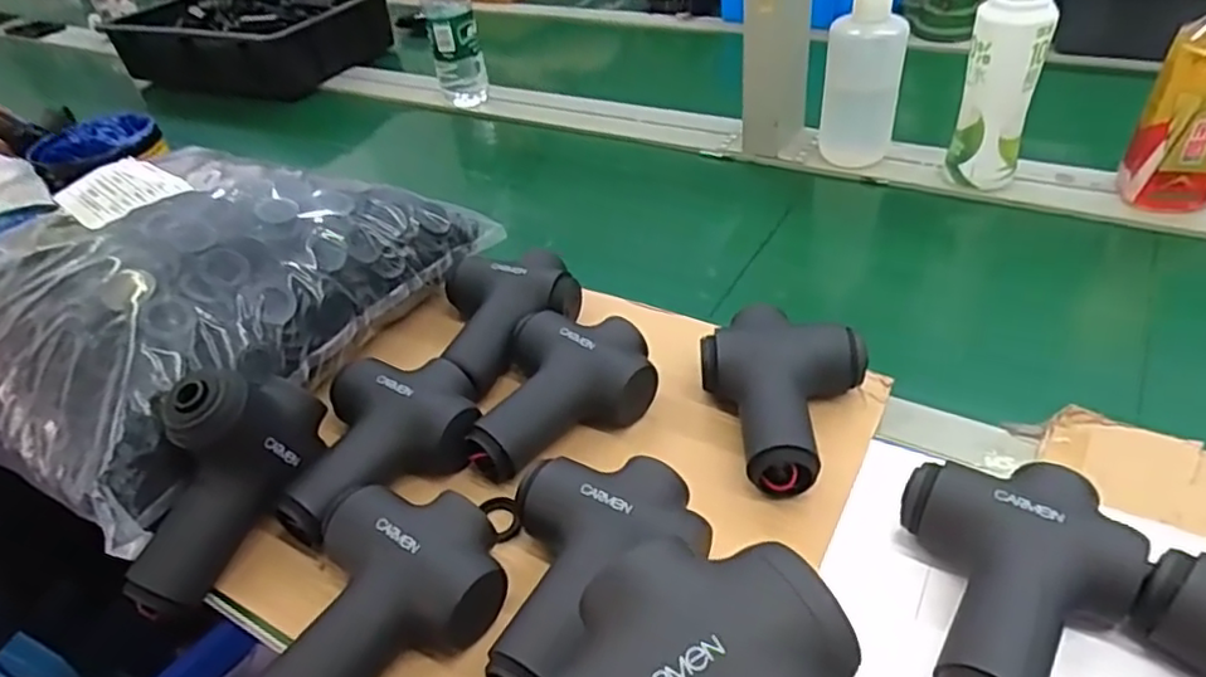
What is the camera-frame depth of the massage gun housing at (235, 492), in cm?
42.8
